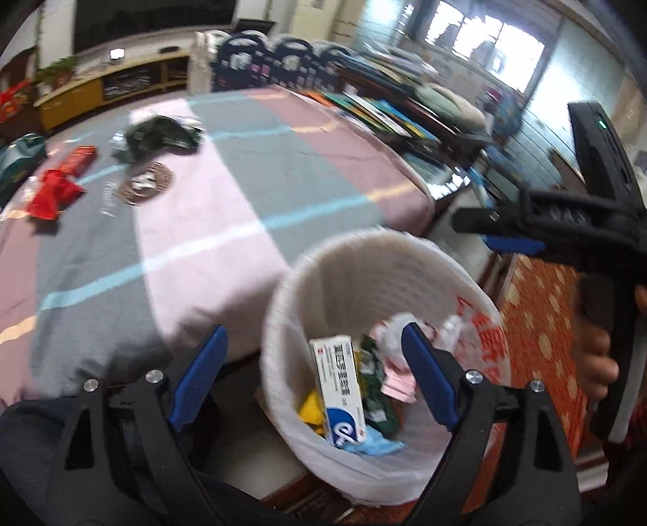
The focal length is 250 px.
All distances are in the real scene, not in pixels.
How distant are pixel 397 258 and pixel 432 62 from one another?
388.6 centimetres

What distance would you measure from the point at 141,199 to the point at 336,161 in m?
0.288

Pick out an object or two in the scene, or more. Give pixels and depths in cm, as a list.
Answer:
- white plastic-lined bin (404, 251): 28.8 cm
- white-and-blue cardboard ointment box (339, 395): 24.3 cm

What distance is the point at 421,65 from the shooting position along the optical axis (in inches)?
22.39

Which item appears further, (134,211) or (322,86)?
(322,86)

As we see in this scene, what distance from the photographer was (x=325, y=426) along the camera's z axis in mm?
245

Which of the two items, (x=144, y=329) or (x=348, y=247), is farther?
(x=348, y=247)

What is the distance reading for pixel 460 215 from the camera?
0.147 m

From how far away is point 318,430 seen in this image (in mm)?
263

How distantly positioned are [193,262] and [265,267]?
0.068 m

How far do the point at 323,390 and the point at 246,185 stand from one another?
0.255 m

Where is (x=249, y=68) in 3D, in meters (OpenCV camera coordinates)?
(-0.408, -1.217, 1.202)

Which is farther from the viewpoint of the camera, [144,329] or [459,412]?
[144,329]

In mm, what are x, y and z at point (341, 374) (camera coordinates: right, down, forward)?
(30, 123, 247)

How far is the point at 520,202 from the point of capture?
0.297ft

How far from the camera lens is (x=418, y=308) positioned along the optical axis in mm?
323

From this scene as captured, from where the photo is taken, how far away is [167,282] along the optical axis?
0.190 metres

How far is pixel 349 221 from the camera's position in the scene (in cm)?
29.2
